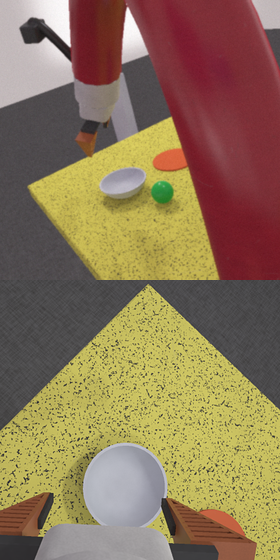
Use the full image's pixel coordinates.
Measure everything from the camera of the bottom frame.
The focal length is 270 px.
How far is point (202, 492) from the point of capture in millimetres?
342

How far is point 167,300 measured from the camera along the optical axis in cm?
120.4

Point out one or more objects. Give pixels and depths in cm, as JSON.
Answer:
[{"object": "bowl", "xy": [125, 486], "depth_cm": 30.9}]

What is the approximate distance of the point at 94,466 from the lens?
28.6 cm

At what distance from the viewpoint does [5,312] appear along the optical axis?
38.25 inches

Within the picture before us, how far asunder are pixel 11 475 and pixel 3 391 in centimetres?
76.2

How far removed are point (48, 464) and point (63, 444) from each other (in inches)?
1.08

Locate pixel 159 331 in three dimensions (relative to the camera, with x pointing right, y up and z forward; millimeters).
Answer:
(24, 113, 356)

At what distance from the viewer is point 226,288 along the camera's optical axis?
131.1 centimetres

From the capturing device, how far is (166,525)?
1.055ft

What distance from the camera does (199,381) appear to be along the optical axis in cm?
36.4

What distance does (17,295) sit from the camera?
99.5 centimetres

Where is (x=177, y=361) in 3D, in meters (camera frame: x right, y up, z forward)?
(0.047, 0.074, 0.358)
